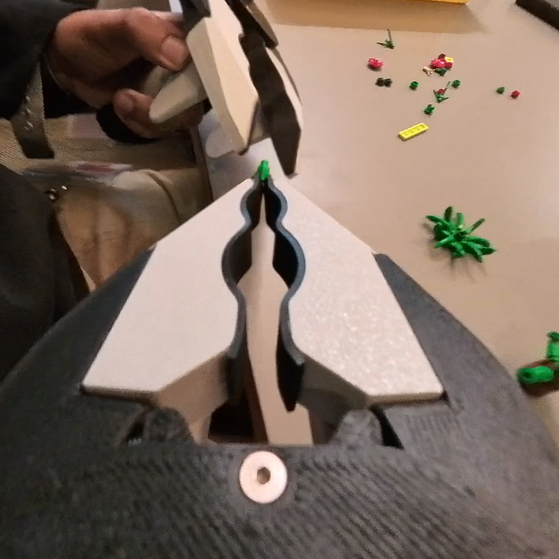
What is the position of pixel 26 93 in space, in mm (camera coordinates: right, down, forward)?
(-164, -122, 222)

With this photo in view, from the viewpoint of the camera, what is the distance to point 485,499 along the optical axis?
5.5 centimetres

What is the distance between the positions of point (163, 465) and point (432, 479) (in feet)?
0.116

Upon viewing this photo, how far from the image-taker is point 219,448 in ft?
0.190

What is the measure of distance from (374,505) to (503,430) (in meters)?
0.026

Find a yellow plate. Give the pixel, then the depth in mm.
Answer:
(413, 131), 314 mm

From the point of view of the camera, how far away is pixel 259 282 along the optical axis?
224 millimetres

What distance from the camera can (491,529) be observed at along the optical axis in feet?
0.173

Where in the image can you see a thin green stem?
(263, 170)

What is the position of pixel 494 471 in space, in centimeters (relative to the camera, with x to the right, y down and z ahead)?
(3.0, 2.6, 6.1)

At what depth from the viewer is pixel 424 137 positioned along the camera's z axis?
1.042ft

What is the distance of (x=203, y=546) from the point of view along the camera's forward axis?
50mm

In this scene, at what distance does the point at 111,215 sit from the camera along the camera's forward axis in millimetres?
269

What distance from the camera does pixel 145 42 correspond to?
0.178 m
